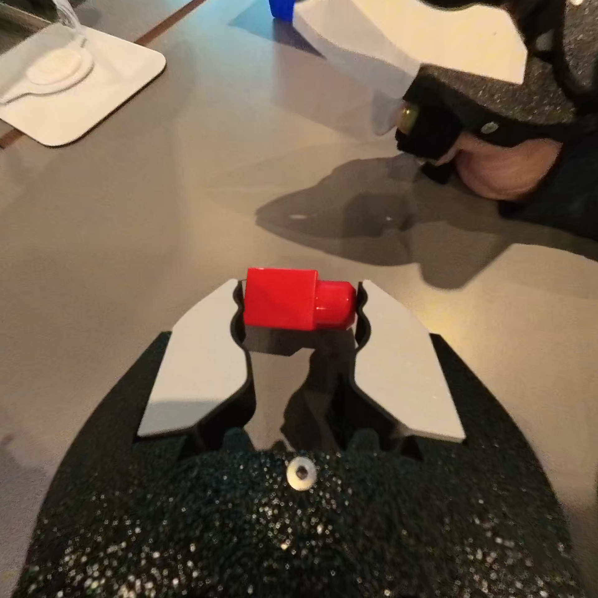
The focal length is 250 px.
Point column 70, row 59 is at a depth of 29.3 centimetres.
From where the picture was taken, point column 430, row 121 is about 11.4 centimetres away.
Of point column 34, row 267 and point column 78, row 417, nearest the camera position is point column 78, row 417.
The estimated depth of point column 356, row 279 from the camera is 17.8 centimetres.
